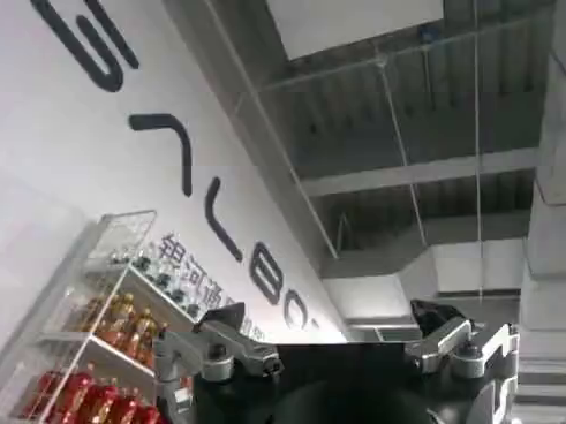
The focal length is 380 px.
Prompt: Is pixel 10,145 nearer to the camera than pixel 88,227, or the other way round?
Response: Pixel 10,145.

Prompt: how far away is pixel 316,339 from pixel 88,227
Use mm. Write numbers in words.
Response: Three hundred eighty-three millimetres.

Prompt: Is distance camera to pixel 125,104 smaller than 400 millimetres? Reply YES or NO.
Response: YES.

Prompt: Is pixel 165,307 further away from the camera than pixel 316,339? Reply YES or NO.
Response: NO.

Prompt: whether pixel 119,369 is farther from the viewer than pixel 176,63
Reply YES or NO.
Response: NO.

Prompt: Length of the straight line joining pixel 119,369 and pixel 10,145 in mm? Write numbers in words.
Response: One hundred twenty-four millimetres.

